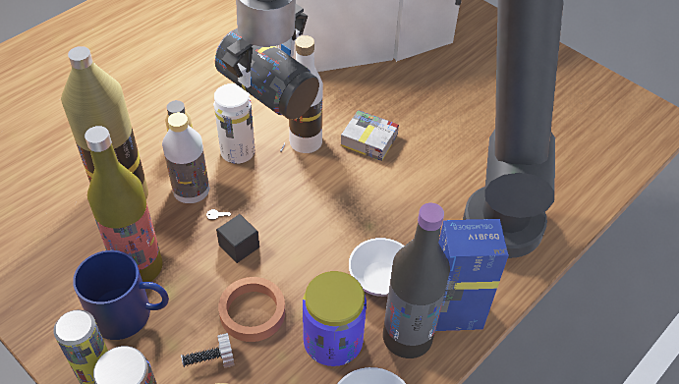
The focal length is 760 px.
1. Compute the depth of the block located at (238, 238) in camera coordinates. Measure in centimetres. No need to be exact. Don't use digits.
One hundred twenty centimetres
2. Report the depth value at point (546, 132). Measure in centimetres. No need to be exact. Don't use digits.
One hundred seven centimetres
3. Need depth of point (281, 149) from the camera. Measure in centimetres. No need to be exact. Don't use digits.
One hundred thirty-eight centimetres
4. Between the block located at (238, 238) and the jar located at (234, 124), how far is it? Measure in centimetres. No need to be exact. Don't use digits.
Twenty centimetres
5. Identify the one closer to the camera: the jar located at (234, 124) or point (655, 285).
The jar located at (234, 124)
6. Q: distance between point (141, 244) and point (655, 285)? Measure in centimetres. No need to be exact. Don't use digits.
One hundred sixty-nine centimetres
